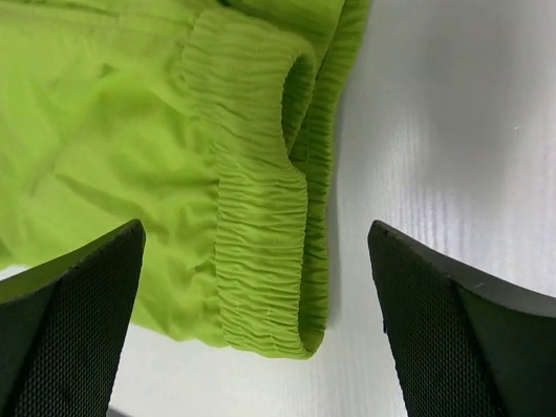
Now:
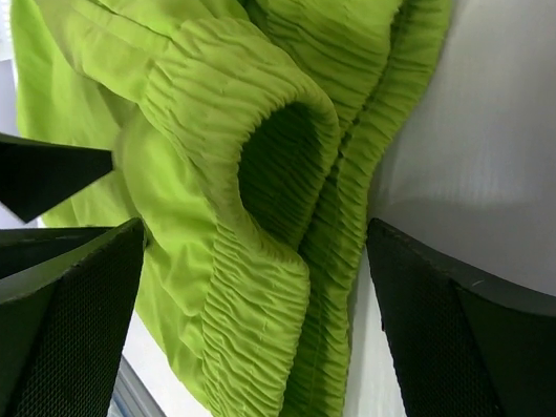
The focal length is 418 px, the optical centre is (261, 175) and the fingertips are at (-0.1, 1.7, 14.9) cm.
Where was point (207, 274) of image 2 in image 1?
[210, 223]
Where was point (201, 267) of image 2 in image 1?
[203, 219]
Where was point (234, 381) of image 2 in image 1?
[255, 294]
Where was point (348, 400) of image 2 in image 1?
[328, 302]
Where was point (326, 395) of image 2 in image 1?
[315, 299]
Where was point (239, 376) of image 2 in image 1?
[260, 288]
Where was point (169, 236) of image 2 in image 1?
[164, 204]
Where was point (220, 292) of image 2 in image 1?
[229, 230]
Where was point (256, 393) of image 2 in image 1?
[278, 294]
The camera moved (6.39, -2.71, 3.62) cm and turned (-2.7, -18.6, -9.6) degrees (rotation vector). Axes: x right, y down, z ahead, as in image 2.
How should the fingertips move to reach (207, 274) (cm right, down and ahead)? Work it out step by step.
Same point in image 1: (210, 223)
Lens distortion: small
Without the rotation = (210, 223) rotated by (2.7, 18.6, 9.6) degrees = (341, 206)
Shift in x = 341 − 207 = 134 px
Pixels from centre = 341 − 261 = 80 px
Depth = (focal length × move right − pixels from centre × move ahead) / shift = (418 × 6.39 − 80 × 3.62) / 134 = (2671.02 − 289.6) / 134 = 2381.42 / 134 = 17.8 cm
Right of the camera = (x − centre x) × depth / focal length = (207 − 261) × 17.8 / 418 = -2.3 cm
Down from the camera = (y − centre y) × depth / focal length = (274 − 175) × 17.8 / 418 = 4.2 cm
From the fingertips = (right, down, depth) − fingertips = (-2.3, 4.2, 17.8) − (-0.1, 1.7, 14.9) = (-2.2, 2.5, 2.9) cm
Between the fingers? no
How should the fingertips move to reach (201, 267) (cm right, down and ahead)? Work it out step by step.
Same point in image 1: (203, 219)
Lens distortion: small
Without the rotation = (203, 219) rotated by (2.7, 18.6, 9.6) degrees = (334, 200)
Shift in x = 334 − 201 = 133 px
Pixels from centre = 334 − 261 = 73 px
Depth = (focal length × move right − pixels from centre × move ahead) / shift = (418 × 6.39 − 73 × 3.62) / 133 = (2671.02 − 264.26) / 133 = 2406.76 / 133 = 18.1 cm
Right of the camera = (x − centre x) × depth / focal length = (201 − 261) × 18.1 / 418 = -2.6 cm
Down from the camera = (y − centre y) × depth / focal length = (267 − 175) × 18.1 / 418 = 4.0 cm
From the fingertips = (right, down, depth) − fingertips = (-2.6, 4.0, 18.1) − (-0.1, 1.7, 14.9) = (-2.5, 2.3, 3.2) cm
Between the fingers? no
